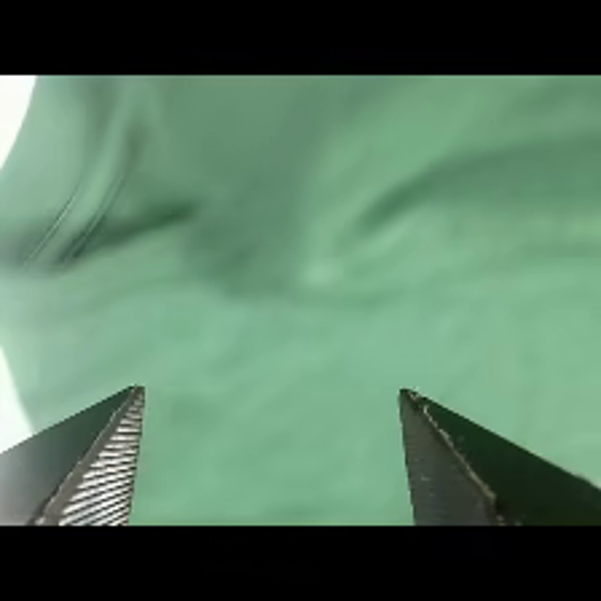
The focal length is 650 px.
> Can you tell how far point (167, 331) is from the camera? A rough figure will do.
~0.23m.
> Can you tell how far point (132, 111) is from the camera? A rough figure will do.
~0.19m.
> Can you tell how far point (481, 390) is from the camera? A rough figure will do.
~0.28m.
